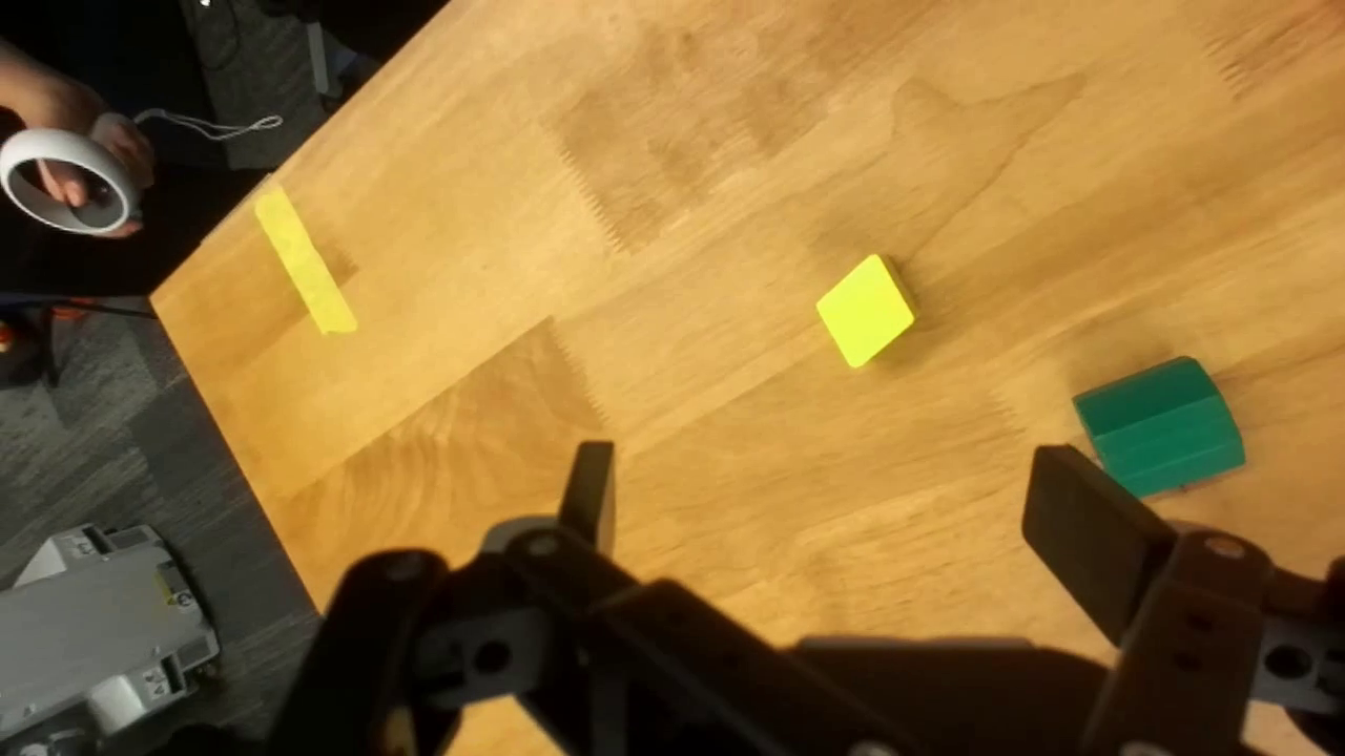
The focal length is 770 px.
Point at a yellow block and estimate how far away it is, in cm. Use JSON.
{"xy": [866, 308], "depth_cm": 28.0}
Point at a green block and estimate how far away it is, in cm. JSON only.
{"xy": [1164, 437], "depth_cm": 24.9}
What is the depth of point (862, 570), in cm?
33.0
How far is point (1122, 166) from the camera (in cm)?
27.3
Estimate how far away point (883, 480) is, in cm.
32.1
